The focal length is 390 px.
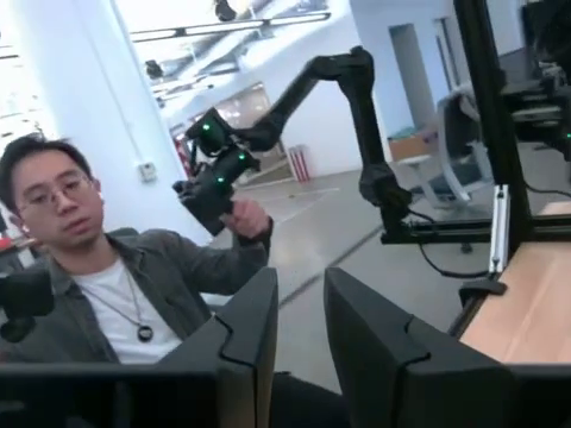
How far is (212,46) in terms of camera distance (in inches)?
199.76

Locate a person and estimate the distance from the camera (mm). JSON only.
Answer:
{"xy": [118, 296], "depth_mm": 811}

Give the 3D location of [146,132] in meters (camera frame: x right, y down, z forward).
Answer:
(-0.967, -0.567, 2.653)

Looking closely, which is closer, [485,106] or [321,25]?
[485,106]

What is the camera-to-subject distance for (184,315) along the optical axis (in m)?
0.886

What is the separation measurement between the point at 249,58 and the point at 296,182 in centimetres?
175.9

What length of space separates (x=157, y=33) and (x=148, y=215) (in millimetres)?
2366

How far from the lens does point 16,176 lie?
656mm

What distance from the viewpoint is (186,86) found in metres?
5.086

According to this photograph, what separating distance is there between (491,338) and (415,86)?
17.015ft

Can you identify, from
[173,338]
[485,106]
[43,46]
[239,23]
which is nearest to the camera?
[485,106]

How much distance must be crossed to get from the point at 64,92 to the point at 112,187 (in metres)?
0.708

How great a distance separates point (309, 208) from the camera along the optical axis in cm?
469.0

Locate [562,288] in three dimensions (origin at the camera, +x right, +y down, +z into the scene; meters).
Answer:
(0.369, 0.099, 0.525)

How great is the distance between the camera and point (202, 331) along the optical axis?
6.7 centimetres

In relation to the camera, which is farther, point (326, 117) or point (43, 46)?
point (326, 117)

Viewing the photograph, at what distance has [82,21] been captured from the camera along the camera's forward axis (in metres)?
2.528

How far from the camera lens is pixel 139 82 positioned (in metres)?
2.648
